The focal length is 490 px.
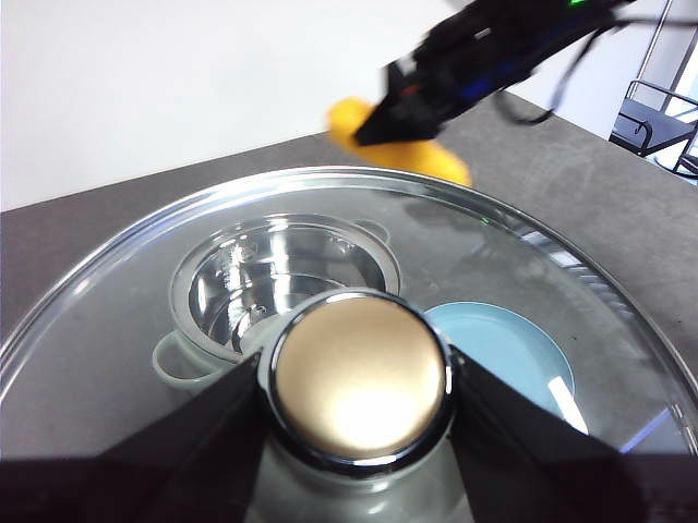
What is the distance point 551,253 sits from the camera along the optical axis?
193mm

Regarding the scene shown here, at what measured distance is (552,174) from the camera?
0.951 metres

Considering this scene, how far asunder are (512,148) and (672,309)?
46.3 centimetres

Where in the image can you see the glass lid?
[524,263]

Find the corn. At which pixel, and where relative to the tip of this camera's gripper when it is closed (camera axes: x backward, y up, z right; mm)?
(404, 147), offset (-311, 130, 42)

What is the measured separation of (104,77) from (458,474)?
82.6 cm

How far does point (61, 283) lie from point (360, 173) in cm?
11.7

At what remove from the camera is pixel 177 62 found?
803mm

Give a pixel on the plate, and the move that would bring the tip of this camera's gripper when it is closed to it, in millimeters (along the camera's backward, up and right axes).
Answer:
[502,349], offset (-479, -81, 179)

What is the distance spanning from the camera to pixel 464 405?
0.107 m

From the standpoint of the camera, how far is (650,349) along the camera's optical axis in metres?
0.172

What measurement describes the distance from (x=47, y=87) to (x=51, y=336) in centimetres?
70.6

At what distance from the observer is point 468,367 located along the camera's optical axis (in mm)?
114

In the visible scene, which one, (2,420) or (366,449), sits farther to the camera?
(2,420)

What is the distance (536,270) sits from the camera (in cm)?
19.3

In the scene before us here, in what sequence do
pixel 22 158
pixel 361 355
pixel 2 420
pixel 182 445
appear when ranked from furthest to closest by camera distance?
pixel 22 158
pixel 2 420
pixel 361 355
pixel 182 445

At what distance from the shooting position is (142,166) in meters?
0.874

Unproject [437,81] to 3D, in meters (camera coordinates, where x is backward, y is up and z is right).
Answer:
(-0.387, 0.141, 0.063)

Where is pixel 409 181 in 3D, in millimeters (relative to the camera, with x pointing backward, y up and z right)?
(-206, 34, 22)

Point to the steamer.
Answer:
(278,278)

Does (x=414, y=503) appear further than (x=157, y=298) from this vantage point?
No
